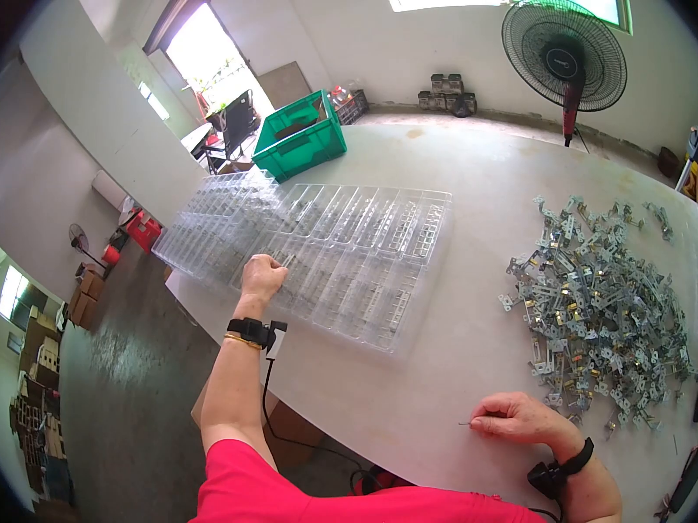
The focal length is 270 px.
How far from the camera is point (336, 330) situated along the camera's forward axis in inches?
17.44

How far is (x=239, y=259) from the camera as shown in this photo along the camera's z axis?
677mm

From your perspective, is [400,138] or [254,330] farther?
[400,138]

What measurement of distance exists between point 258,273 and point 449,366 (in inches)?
14.33

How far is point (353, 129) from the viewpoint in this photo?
96.3 cm

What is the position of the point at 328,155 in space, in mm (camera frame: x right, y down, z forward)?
(-74, -367, 885)

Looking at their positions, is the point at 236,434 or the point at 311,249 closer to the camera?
the point at 236,434

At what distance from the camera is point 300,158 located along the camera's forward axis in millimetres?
879

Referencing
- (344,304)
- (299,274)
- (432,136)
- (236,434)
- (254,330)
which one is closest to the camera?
(236,434)

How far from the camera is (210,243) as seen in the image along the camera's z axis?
642 mm

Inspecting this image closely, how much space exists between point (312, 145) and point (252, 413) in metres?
0.796

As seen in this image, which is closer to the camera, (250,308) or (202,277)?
(250,308)

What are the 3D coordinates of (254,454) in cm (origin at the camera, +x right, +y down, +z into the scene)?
(-11.8, 23.3, 25.2)

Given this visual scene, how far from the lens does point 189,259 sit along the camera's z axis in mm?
656

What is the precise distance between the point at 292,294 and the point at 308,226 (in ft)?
0.600

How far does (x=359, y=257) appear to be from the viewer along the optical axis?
0.550m

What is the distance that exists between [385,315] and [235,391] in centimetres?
27.6

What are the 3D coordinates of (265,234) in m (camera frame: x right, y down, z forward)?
(-0.222, -0.072, 0.693)

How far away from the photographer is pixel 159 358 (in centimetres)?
196.5

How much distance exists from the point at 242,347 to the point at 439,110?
2856mm

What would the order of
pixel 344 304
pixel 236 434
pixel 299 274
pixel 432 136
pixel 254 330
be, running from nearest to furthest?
pixel 236 434 < pixel 254 330 < pixel 344 304 < pixel 299 274 < pixel 432 136

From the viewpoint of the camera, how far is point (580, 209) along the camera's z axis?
442mm

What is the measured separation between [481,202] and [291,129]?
973mm
